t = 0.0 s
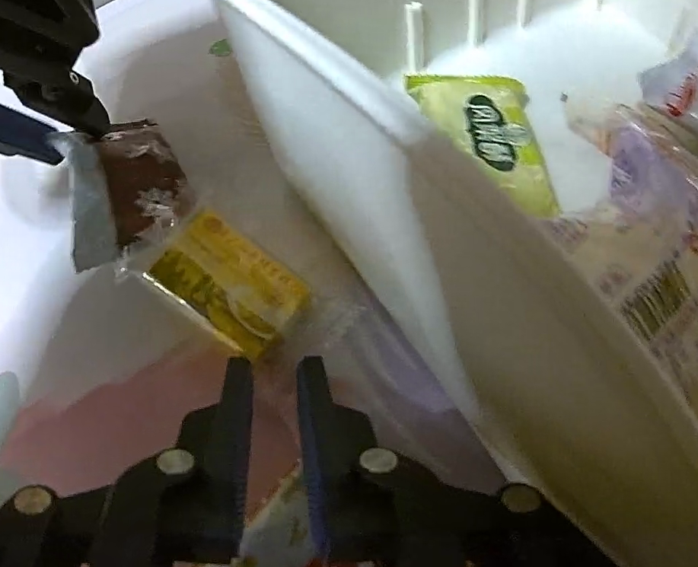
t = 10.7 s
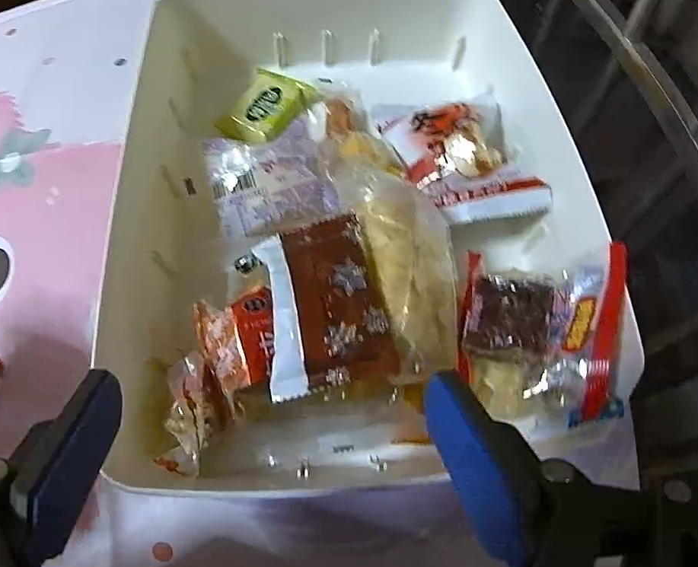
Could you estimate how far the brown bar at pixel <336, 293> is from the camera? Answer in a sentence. It's 7.8 inches away.
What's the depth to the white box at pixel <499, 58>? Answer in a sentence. The camera is 11.6 inches from the white box at pixel <499, 58>.
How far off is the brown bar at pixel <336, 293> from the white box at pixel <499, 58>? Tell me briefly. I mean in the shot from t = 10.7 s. About 8.7 inches, straight-line.
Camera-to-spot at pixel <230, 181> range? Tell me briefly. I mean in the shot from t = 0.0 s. Around 6.8 inches.
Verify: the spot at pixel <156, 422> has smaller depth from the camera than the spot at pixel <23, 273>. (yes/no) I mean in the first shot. yes
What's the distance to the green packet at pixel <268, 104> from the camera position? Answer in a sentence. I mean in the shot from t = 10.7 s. The camera is 12.4 inches from the green packet at pixel <268, 104>.
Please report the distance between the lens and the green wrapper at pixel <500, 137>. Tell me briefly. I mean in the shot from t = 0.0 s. About 5.9 inches.
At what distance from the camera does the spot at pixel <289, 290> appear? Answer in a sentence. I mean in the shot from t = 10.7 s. I'd say 7.6 inches.
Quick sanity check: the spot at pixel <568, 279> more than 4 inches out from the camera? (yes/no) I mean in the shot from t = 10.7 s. yes
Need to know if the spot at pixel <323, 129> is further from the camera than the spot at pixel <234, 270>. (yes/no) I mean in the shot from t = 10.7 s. yes
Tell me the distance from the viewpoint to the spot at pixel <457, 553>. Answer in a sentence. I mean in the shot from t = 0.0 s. It's about 2.4 inches away.
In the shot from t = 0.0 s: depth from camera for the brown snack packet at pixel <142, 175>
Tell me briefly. Somewhere near 6.0 inches.
